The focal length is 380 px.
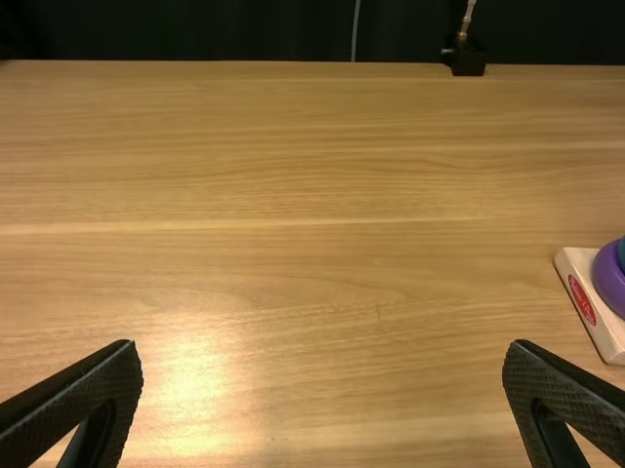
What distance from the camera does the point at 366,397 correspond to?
0.208m

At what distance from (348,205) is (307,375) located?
0.511ft

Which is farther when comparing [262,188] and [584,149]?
[584,149]

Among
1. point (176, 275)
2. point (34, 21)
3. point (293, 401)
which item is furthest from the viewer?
point (34, 21)

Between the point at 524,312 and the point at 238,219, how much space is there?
0.716 feet

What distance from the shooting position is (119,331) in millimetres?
232

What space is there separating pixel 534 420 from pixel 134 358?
79mm

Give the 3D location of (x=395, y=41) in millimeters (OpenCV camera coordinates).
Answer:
(119, -284, 565)

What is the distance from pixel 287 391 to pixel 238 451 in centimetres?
3.8

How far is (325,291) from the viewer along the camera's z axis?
0.853ft

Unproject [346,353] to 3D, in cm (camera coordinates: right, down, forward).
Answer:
(1.8, 7.2, 22.7)

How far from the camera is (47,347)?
22.2cm

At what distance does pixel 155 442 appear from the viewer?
7.39 inches

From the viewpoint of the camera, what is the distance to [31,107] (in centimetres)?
43.2

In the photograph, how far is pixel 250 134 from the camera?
0.407 m

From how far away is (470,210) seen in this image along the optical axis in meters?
0.328

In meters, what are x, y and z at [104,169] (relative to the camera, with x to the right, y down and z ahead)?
(-0.196, -0.058, 0.352)

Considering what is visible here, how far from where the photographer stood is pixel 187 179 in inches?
13.58

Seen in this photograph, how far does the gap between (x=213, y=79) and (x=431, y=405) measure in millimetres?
466

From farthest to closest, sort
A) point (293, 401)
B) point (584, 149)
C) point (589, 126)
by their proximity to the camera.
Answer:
point (589, 126) > point (584, 149) > point (293, 401)

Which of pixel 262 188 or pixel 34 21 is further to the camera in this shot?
pixel 34 21
